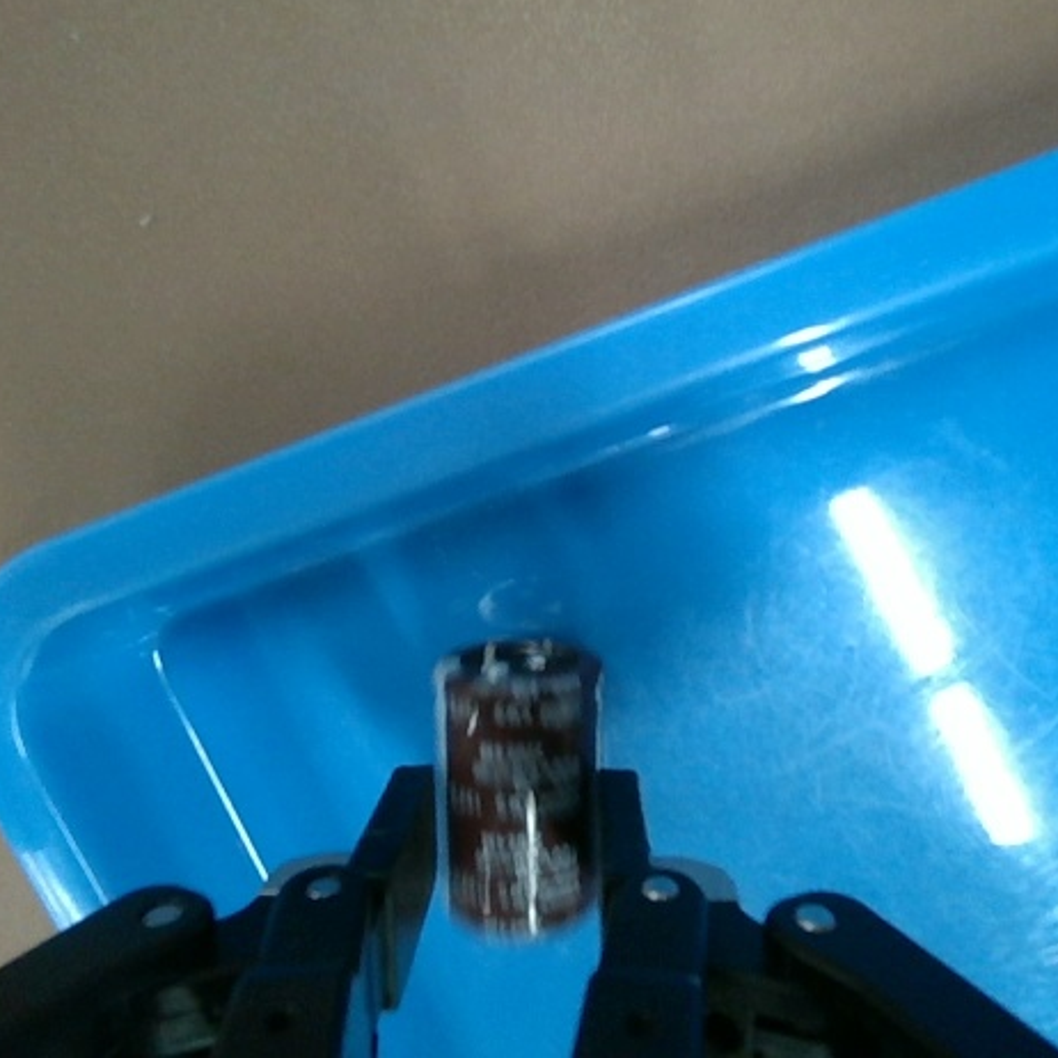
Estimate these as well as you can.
Measured from the dark cylindrical capacitor, is the tray @ (905, 514) up or down in the camera frame? Up
left or right: which way does the tray @ (905, 514) go to reach the dark cylindrical capacitor? Left
Does the width of the dark cylindrical capacitor fall short of 0.05 m? Yes
